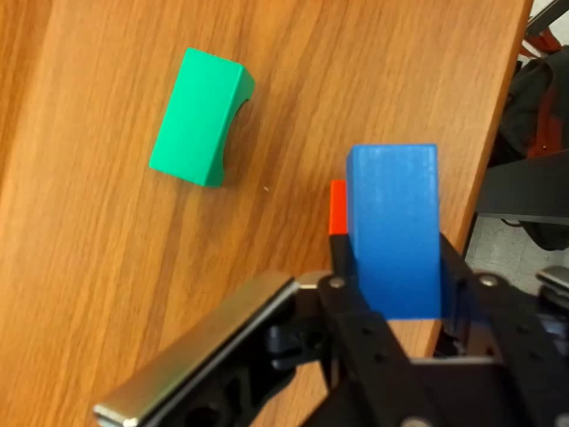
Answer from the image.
| point column 452, row 289 to the blue block at column 395, row 226 straight line | 2.9 centimetres |
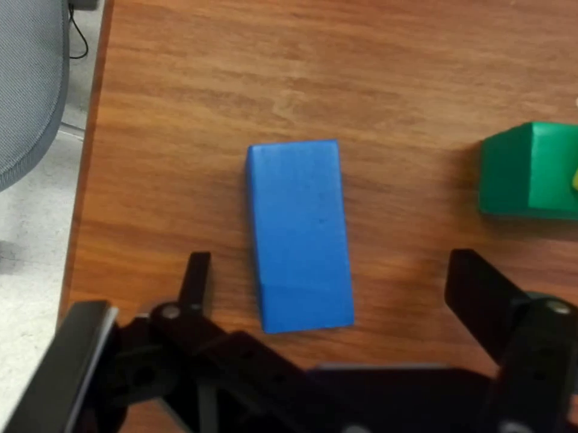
| the solid-blue block at column 303, row 237 to point column 129, row 261 straight line | 7.3 centimetres |
